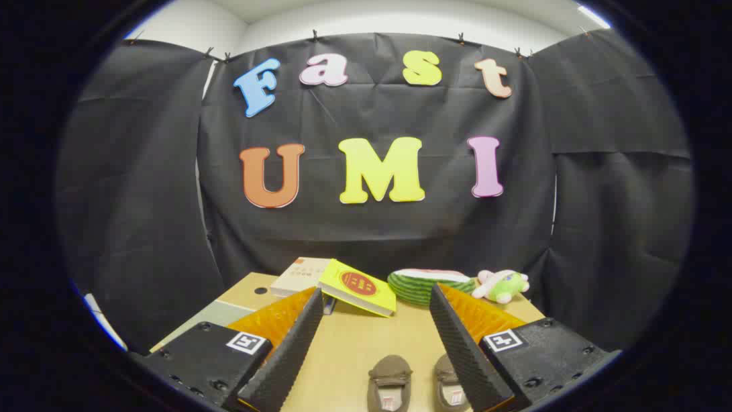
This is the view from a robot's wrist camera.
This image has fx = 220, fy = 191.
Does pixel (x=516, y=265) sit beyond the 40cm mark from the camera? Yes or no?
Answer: Yes.
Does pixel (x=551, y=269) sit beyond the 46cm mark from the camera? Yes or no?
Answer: Yes.
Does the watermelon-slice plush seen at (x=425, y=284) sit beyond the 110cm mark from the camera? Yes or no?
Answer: No.
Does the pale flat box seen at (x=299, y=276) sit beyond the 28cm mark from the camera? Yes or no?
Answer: Yes.
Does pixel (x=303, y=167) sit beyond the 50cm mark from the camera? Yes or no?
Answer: Yes.
